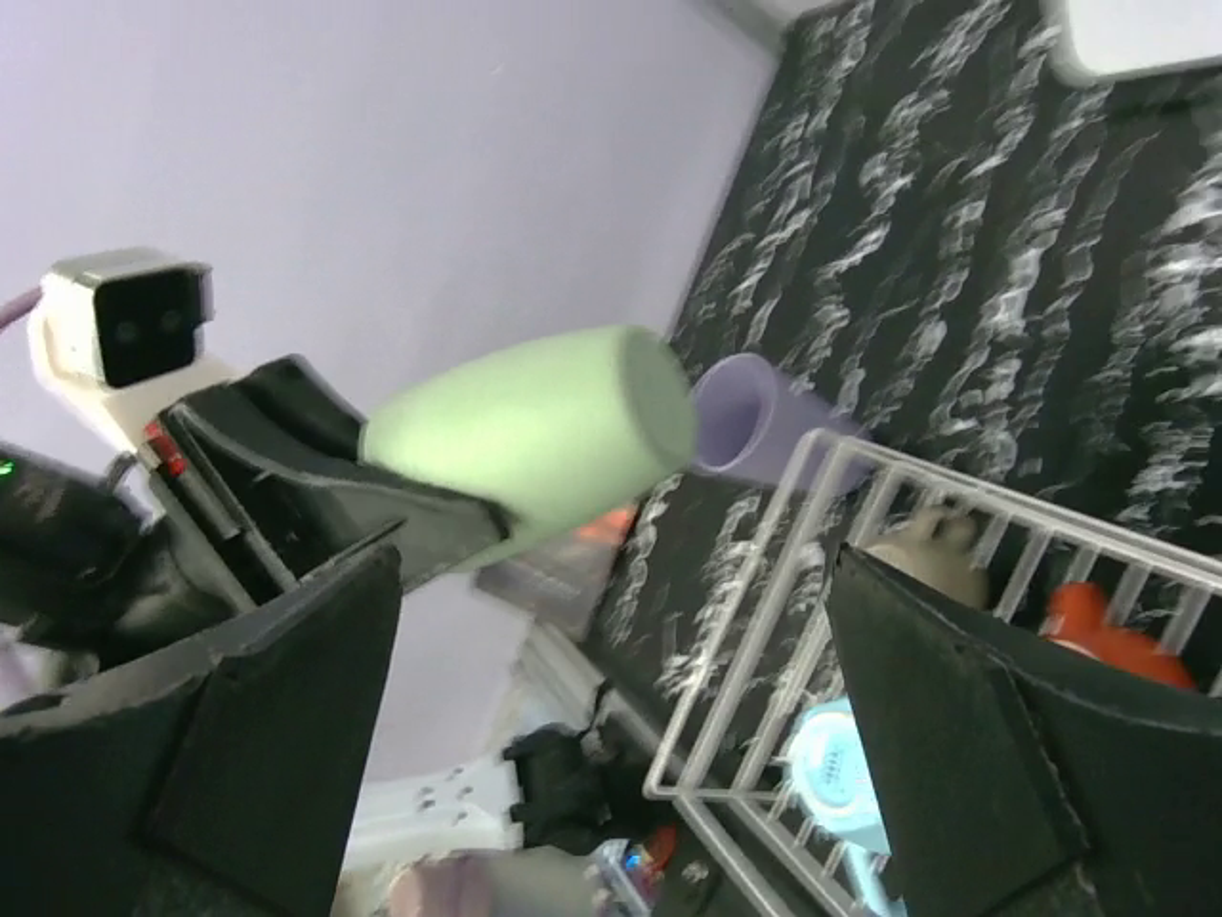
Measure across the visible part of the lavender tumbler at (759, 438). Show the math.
Physical size ≈ 7.3 cm
Edges: (732, 478), (793, 390)
Apparent size = sqrt((793 - 732)^2 + (478 - 390)^2) = 107 px
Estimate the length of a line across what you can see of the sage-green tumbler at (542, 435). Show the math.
Physical size ≈ 9.2 cm
Edges: (438, 485), (681, 369)
Apparent size = sqrt((681 - 438)^2 + (485 - 369)^2) = 269 px
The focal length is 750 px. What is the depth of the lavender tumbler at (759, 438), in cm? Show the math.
Distance = focal length * physical size / apparent size = 750 * 7.3 / 107 = 51.2 cm
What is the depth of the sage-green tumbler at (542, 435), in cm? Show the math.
Distance = focal length * physical size / apparent size = 750 * 9.2 / 269 = 25.7 cm
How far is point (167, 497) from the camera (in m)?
0.27
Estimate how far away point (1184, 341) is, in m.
0.42
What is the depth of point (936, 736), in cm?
9.8
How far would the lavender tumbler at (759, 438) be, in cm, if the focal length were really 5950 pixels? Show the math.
Distance = focal length * physical size / apparent size = 5950 * 7.3 / 107 = 405.9 cm
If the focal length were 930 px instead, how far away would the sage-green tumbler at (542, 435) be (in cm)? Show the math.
Distance = focal length * physical size / apparent size = 930 * 9.2 / 269 = 31.8 cm
